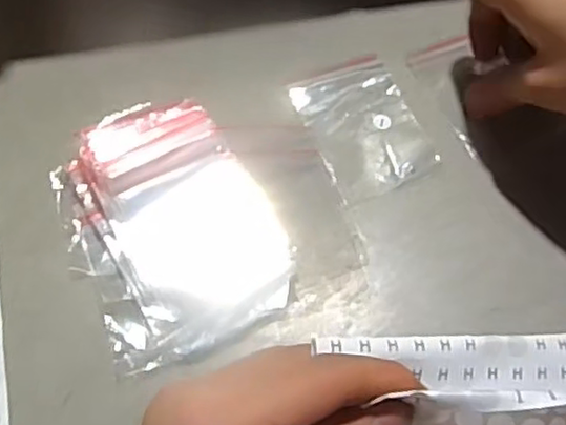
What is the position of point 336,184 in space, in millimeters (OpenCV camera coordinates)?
(28, -14, 363)

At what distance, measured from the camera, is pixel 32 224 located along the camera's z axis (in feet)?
1.141

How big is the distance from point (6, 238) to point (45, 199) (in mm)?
27

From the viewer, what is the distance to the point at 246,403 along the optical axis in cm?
23.2

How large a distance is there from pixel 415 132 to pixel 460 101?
36 mm

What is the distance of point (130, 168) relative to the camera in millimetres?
339

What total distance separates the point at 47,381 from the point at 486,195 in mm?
232

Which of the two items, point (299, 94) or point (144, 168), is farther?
point (299, 94)

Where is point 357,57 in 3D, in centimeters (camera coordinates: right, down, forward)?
(4.3, -9.0, 40.7)

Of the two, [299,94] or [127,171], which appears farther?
[299,94]

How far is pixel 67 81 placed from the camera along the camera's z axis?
0.394 meters

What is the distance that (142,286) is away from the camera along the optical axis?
33.1 centimetres

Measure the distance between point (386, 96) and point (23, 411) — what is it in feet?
0.795

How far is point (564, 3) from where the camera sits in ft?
0.991

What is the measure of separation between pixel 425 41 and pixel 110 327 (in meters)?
0.236

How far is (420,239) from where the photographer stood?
353mm

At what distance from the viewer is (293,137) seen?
14.78 inches

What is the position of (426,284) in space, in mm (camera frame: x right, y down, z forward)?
(70, 35, 343)

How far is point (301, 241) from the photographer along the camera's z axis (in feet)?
1.129

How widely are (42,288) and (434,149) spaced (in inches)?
8.29

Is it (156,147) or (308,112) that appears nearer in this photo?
(156,147)
